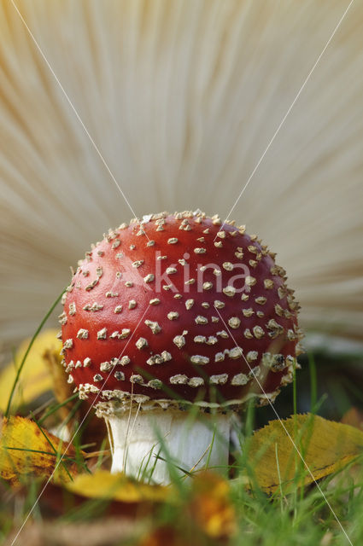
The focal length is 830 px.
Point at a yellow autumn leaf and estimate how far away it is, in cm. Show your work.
Location: (116, 488)
Opposite edges: (66, 484), (170, 495)
Size in the image = √((170 − 66)² + (495 − 484)²) = 105 px
True size ≈ 2.8 cm
Depth = focal length × true size ÷ size in the image = 830 × 2.8 ÷ 105 = 22.1 cm
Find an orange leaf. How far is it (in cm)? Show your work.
Location: (213, 505)
Opposite edges: (203, 473), (221, 537)
Size in the image = √((221 − 203)² + (537 − 473)²) = 66 px
True size ≈ 1.5 cm
Depth = focal length × true size ÷ size in the image = 830 × 1.5 ÷ 66 = 18.9 cm
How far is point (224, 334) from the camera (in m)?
0.312
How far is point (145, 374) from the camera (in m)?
0.307
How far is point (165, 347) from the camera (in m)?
0.311
